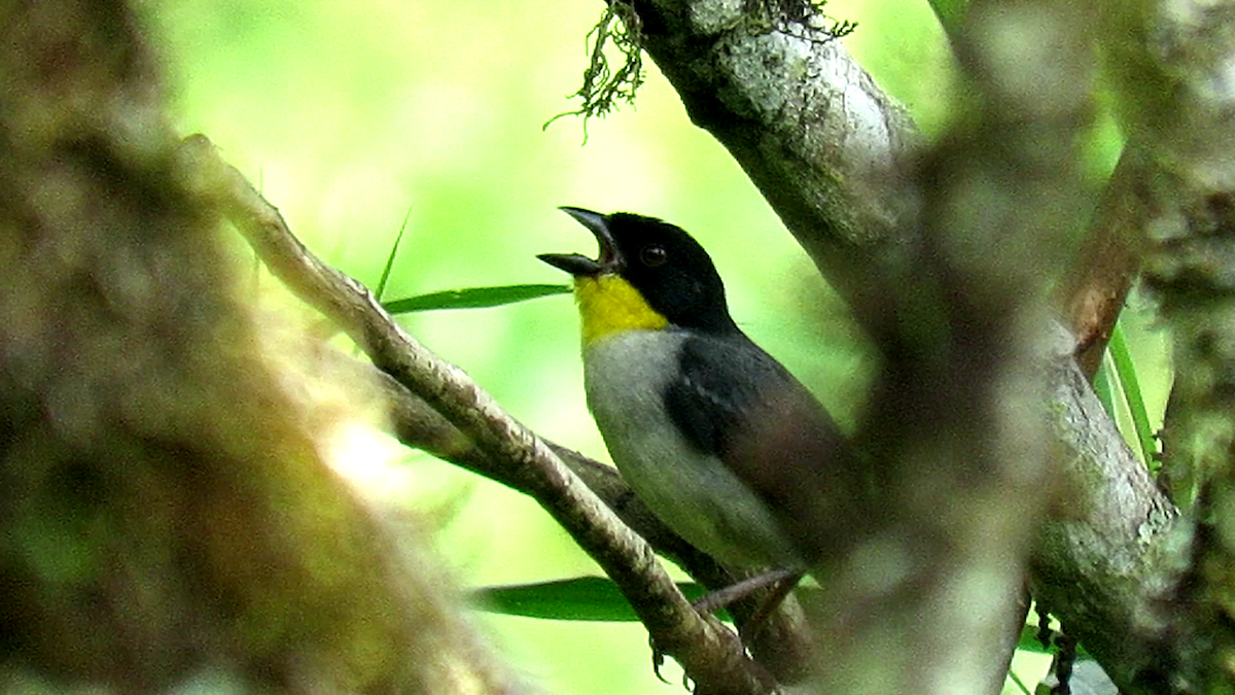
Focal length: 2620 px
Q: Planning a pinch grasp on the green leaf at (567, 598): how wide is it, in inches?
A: 0.4 inches
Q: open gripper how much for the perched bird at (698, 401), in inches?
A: 2.1 inches
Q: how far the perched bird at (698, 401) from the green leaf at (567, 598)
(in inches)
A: 4.6 inches
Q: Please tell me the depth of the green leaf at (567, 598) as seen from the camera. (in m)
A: 0.642 meters
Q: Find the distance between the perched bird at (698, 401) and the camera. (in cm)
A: 74.4 centimeters
